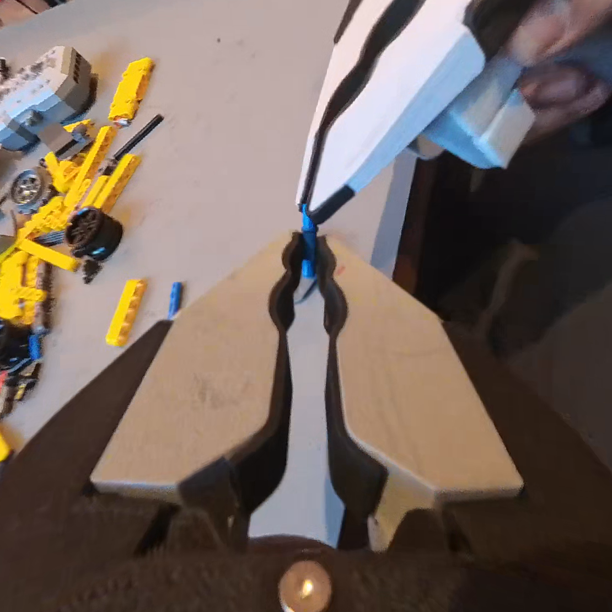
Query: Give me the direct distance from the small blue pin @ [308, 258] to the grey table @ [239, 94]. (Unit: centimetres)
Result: Around 20.5 centimetres.
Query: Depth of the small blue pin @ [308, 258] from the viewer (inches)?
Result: Roughly 5.3 inches.
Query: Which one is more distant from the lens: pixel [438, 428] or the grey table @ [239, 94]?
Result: The grey table @ [239, 94] is further.
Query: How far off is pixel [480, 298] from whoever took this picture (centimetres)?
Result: Somewhere near 26.9 centimetres.
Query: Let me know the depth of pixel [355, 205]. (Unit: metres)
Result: It's 0.215 metres away.
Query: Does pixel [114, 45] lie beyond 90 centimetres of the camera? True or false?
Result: False.
